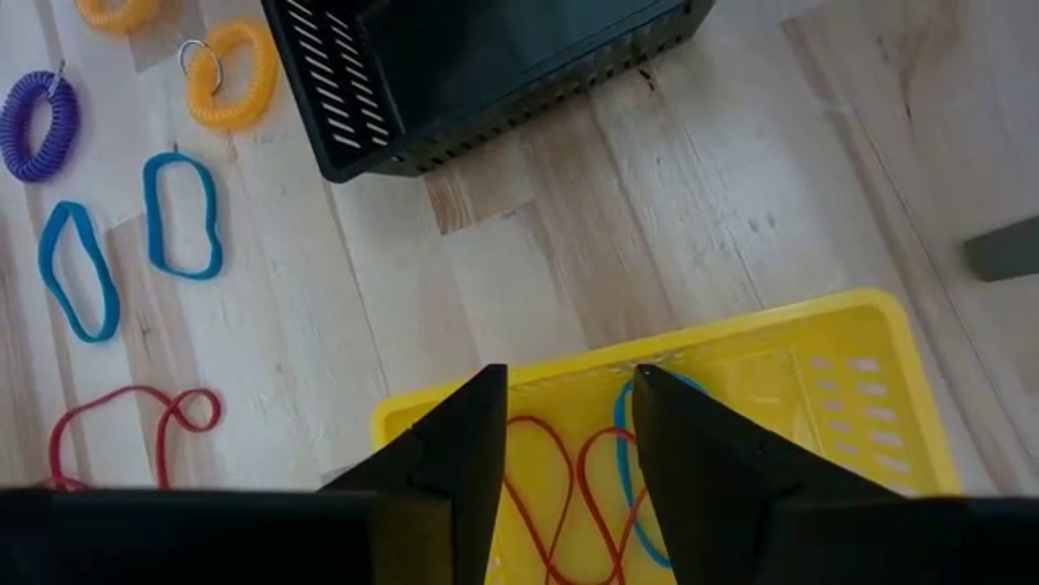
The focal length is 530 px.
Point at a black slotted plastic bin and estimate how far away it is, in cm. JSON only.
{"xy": [424, 73], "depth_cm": 23.2}
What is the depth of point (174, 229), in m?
0.26
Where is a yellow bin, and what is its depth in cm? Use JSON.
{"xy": [806, 364], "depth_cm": 18.4}
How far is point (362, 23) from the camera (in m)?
0.24
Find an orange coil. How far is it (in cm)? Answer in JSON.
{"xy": [236, 116], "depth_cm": 25.2}
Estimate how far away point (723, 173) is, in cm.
20.1
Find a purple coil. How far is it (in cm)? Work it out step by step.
Location: (34, 169)
Edge pixels: (39, 72), (39, 181)
Size in pixels = 181 − 72 = 109 px
Real size ≈ 5.9 cm
Depth = focal length × real size / size in pixels = 530 × 5.9 / 109 = 28.7 cm
